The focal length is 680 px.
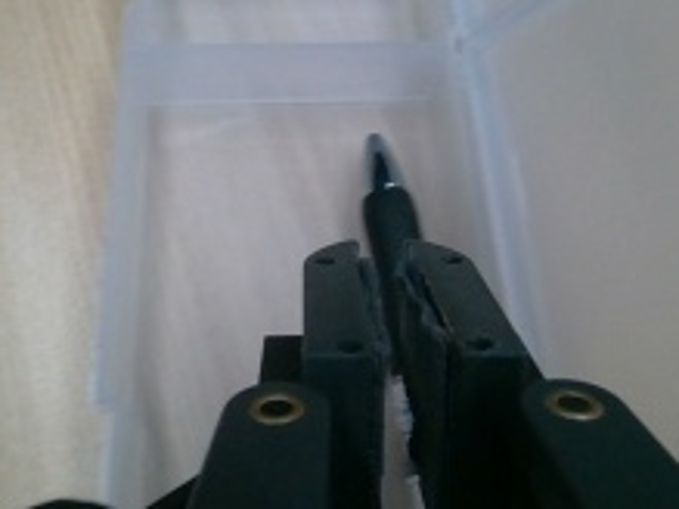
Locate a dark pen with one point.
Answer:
(386,193)

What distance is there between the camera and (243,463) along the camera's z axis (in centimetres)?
6.1

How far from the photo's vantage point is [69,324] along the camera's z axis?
0.443ft

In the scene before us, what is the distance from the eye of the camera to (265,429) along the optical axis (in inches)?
2.58

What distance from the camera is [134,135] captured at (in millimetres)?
153

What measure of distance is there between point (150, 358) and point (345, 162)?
6.2 cm

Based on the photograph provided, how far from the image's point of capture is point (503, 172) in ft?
0.55

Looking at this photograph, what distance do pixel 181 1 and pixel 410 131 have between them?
71 mm

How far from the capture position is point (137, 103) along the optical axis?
0.16 metres

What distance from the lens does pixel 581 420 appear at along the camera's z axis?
0.07 meters

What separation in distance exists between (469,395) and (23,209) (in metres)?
0.11

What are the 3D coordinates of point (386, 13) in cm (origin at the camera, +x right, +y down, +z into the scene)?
(1.3, -6.6, 18.6)

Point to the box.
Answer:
(289, 76)

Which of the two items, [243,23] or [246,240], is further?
[243,23]

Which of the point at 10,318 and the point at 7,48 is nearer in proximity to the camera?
the point at 10,318

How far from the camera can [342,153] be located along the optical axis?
15.9cm

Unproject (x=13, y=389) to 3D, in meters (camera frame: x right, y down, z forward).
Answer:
(-0.063, 0.026, 0.129)

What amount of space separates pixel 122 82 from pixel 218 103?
2.3 centimetres

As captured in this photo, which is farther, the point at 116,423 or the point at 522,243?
the point at 522,243
